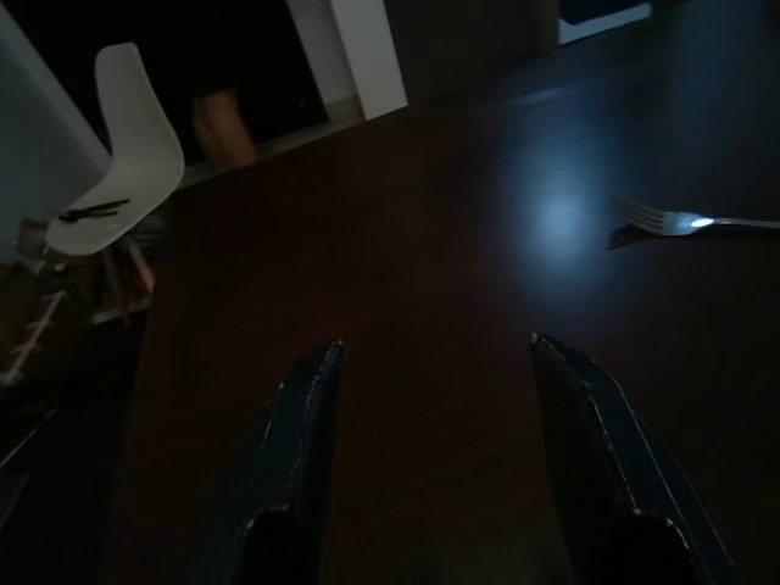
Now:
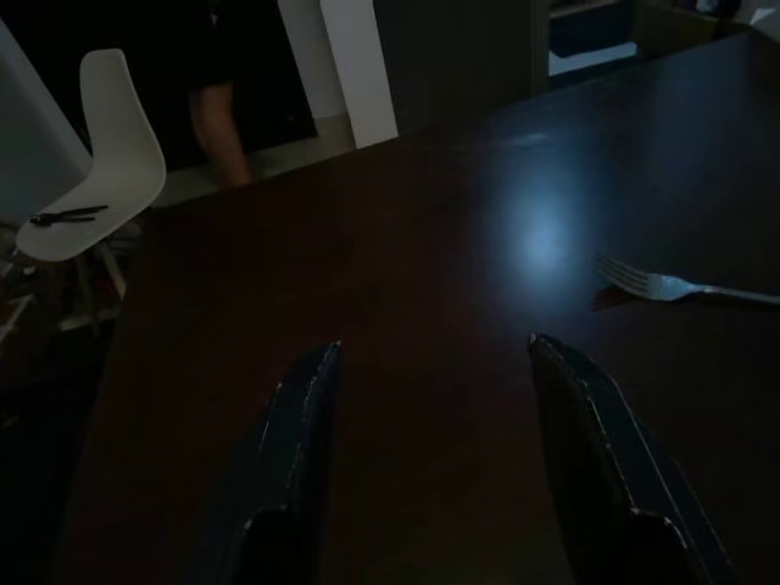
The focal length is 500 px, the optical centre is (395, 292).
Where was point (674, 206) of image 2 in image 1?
[689, 148]
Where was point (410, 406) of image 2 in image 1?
[433, 349]
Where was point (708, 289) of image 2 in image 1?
[725, 221]
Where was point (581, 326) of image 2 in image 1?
[598, 266]
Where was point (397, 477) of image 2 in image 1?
[424, 412]
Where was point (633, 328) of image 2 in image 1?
[649, 265]
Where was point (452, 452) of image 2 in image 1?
[476, 387]
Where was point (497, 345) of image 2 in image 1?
[516, 289]
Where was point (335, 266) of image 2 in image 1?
[354, 227]
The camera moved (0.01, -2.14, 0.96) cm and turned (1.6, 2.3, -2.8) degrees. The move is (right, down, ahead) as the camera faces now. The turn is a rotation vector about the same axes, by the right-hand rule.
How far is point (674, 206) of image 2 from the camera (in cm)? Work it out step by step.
In image 1: (689, 148)
Lens distortion: small
With the camera's turn undone = (689, 148) rotated by (-1.6, -2.3, 2.8) degrees = (667, 180)
Disparity in y = 180 - 206 = -26 px
Pixels from centre = 180 - 292 = -112 px
Depth = (focal length * move down - pixels from centre * move ahead) / disparity = (500 * (-2.14) - (-112) * 0.96) / (-26) = (-1070 - (-107.52)) / (-26) = -962.48 / (-26) = 37.0 cm
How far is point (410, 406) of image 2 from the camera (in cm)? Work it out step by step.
In image 1: (433, 349)
Lens distortion: small
With the camera's turn undone = (433, 349) rotated by (-1.6, -2.3, 2.8) degrees = (410, 364)
Disparity in y = 364 - 406 = -42 px
Pixels from centre = 364 - 292 = 72 px
Depth = (focal length * move down - pixels from centre * move ahead) / disparity = (500 * (-2.14) - 72 * 0.96) / (-42) = (-1070 - 69.12) / (-42) = -1139.12 / (-42) = 27.1 cm
